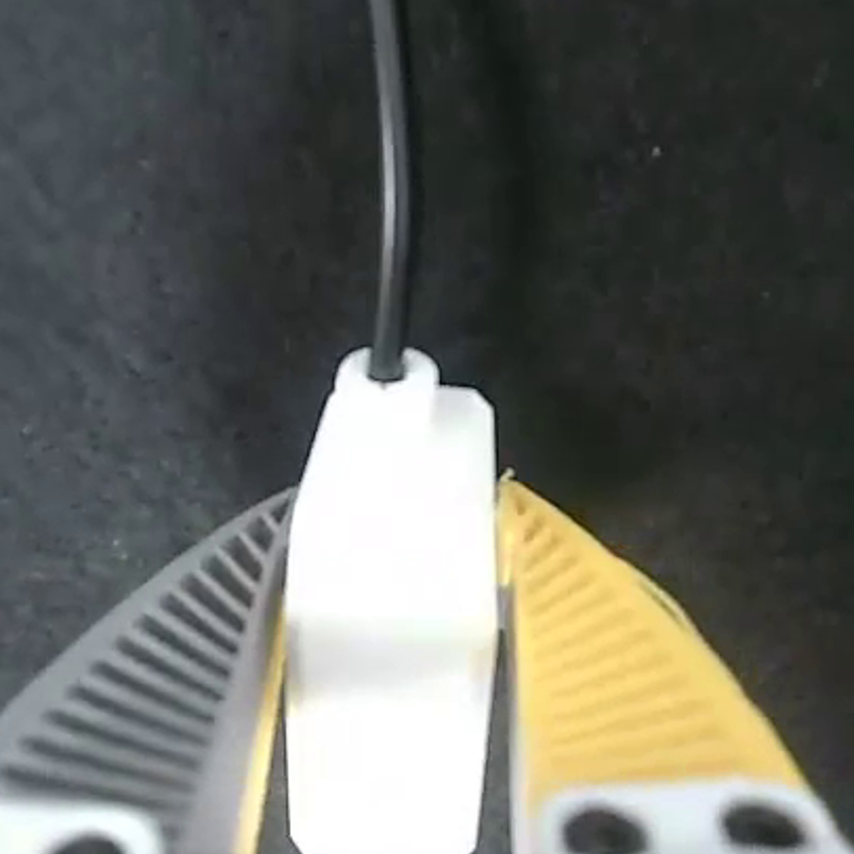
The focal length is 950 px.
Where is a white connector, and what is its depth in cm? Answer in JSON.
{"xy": [390, 568], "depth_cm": 9.8}
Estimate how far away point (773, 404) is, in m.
0.114
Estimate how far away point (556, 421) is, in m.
0.116
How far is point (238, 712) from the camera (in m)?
0.088
